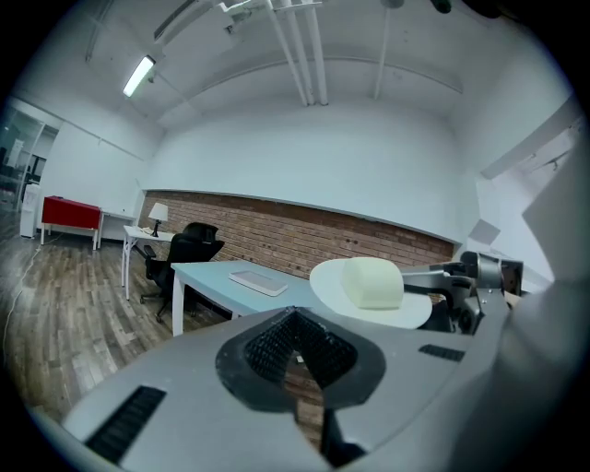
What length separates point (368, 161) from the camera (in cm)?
115.1

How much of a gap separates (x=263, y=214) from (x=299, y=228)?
440 mm

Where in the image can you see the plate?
[336,281]

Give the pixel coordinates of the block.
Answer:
(373, 281)

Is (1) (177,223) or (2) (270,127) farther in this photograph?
(1) (177,223)

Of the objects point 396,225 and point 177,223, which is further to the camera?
point 177,223

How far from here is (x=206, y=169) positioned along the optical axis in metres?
1.662

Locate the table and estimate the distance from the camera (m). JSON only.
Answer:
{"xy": [217, 274], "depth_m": 0.797}

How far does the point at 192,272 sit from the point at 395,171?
179.7 cm

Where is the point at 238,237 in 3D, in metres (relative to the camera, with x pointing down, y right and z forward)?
(0.007, -0.656, 1.539)

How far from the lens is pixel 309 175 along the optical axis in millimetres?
1271

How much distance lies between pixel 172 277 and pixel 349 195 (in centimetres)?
179.8

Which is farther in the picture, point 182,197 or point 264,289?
point 182,197

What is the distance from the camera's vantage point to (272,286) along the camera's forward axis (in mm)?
780

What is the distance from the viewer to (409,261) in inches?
42.88

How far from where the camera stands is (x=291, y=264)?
1.349m

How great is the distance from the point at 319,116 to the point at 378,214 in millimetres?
1334

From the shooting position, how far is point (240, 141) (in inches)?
61.64

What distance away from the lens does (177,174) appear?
1872 millimetres

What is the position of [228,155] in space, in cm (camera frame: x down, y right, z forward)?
(-107.7, -88.3, 158.1)
